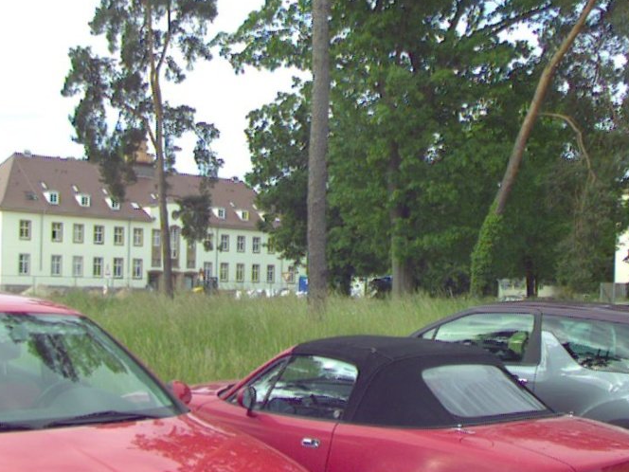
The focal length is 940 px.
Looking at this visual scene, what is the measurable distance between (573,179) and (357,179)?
10298 mm

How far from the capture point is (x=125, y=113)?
5708 centimetres

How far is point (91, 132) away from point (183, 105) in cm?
599

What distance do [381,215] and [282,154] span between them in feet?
84.8

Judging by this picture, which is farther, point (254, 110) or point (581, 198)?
point (254, 110)

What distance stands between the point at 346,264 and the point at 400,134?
27.7 meters

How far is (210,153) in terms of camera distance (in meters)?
57.4

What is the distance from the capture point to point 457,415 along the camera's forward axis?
4.66m

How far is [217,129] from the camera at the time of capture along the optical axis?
56.7 meters

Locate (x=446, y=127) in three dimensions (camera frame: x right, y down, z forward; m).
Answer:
(6.61, -5.29, 49.85)

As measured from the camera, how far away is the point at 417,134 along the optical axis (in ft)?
162

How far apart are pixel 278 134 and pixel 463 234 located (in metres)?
23.9

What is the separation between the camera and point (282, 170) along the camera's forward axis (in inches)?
2950

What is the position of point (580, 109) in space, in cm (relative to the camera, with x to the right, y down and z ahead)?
(1210, -557, 4572)

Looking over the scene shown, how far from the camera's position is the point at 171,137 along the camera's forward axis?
5818 cm

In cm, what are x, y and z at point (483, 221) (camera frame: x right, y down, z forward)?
(809, -61, 4727)

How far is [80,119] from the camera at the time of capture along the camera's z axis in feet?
179

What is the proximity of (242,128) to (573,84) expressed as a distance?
35857 millimetres

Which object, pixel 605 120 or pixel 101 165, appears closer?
pixel 605 120

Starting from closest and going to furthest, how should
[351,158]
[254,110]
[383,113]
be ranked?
[383,113] → [351,158] → [254,110]

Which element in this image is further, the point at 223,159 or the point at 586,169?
the point at 223,159

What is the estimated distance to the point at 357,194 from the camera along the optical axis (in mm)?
47375

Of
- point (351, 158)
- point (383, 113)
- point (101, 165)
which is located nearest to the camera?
point (383, 113)
